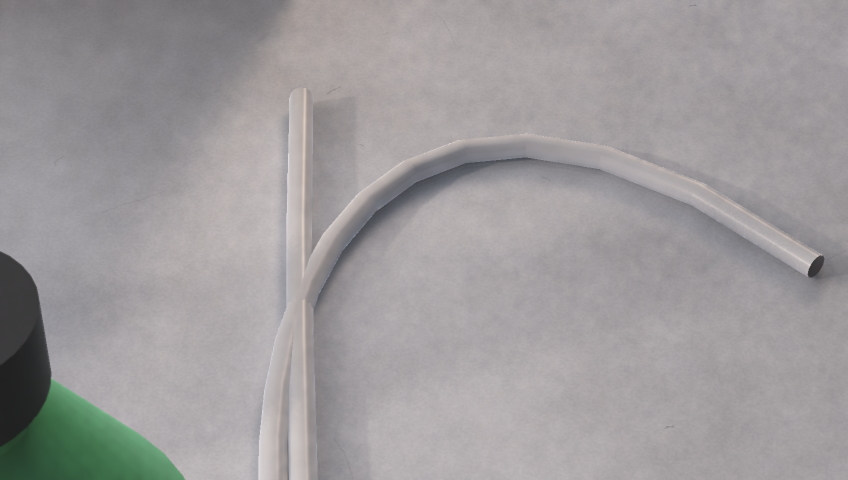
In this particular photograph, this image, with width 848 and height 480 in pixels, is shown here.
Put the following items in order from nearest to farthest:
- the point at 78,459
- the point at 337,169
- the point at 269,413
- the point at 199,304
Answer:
the point at 78,459 → the point at 269,413 → the point at 199,304 → the point at 337,169

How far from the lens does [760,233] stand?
0.502 meters

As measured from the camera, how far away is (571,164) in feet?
1.740

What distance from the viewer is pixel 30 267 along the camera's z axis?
0.499 metres

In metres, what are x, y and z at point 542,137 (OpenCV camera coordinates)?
(0.032, -0.028, 0.531)

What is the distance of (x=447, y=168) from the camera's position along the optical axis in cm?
52.7

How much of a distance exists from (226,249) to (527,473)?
0.108m

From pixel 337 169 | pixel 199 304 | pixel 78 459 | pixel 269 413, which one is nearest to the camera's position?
pixel 78 459

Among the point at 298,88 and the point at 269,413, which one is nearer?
the point at 269,413

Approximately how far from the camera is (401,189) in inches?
20.42

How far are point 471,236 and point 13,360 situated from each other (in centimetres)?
27.2

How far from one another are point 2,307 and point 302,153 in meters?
0.276

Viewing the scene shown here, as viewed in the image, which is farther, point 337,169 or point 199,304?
point 337,169

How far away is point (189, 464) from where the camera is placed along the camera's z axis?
0.447 meters

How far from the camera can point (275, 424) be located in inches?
17.61

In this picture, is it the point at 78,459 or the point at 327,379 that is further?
the point at 327,379

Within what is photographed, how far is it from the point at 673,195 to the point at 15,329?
11.62 inches

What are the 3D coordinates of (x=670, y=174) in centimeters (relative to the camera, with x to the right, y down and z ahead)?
(6.6, -1.7, 51.9)

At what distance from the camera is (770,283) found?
495mm

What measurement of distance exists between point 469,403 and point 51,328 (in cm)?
10.6

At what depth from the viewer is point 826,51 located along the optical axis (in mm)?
574

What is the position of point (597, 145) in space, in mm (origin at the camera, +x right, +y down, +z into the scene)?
(47, -26, 528)

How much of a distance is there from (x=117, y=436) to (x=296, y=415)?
0.562 feet
